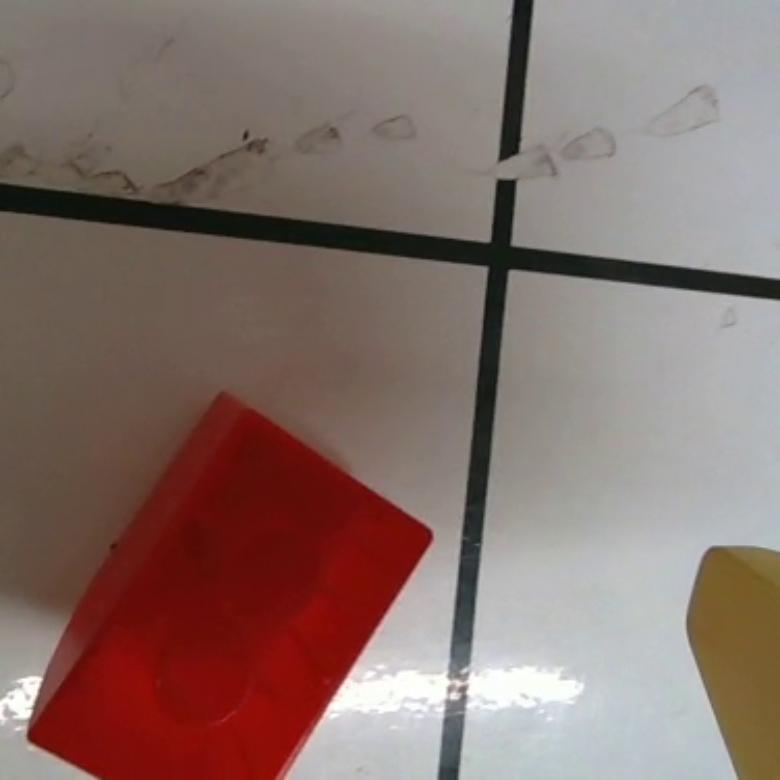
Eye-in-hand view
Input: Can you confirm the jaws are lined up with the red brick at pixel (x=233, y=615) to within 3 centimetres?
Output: Yes.
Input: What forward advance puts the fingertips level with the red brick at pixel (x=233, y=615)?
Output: 0.007 metres.
